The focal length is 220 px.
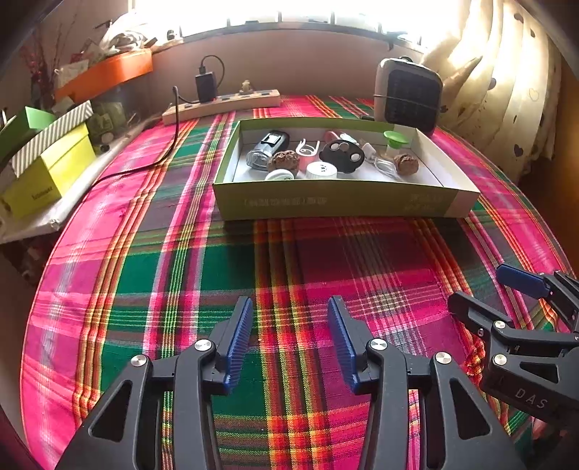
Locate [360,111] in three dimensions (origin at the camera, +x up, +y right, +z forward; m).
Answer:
(0.286, 0.151, 0.396)

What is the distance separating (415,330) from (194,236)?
170 millimetres

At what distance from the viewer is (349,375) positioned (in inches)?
2.75

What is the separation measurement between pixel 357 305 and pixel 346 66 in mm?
627

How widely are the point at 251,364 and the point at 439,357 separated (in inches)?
3.56

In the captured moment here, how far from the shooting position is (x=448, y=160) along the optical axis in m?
0.192

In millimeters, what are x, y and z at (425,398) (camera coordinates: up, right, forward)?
(-56, 49, 55)

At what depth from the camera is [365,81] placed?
0.477 metres

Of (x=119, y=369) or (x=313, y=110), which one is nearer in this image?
(x=119, y=369)

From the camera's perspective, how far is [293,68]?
0.459 metres

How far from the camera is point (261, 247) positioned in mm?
157

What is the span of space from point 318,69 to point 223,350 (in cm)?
65.1

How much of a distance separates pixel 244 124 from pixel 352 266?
20.9 centimetres

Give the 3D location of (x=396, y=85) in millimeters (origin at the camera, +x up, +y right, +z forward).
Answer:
(247, 164, 248)

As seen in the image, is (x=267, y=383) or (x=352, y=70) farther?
(x=352, y=70)

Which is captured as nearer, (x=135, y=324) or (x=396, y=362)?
(x=396, y=362)

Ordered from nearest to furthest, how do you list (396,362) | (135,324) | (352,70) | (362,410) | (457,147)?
(396,362) < (362,410) < (135,324) < (457,147) < (352,70)

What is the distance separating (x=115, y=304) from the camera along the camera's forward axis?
0.404 feet

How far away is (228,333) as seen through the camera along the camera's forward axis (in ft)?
0.276

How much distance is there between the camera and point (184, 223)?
0.173 metres

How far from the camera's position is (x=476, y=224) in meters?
0.175

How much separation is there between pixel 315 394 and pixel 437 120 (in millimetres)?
411

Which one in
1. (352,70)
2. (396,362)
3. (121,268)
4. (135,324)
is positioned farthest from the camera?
(352,70)
